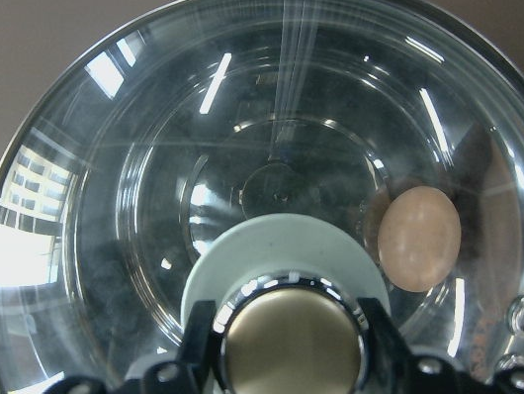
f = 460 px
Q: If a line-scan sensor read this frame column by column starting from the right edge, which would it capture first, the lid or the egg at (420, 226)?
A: The egg.
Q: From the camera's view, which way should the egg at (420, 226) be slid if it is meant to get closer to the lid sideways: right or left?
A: Left.
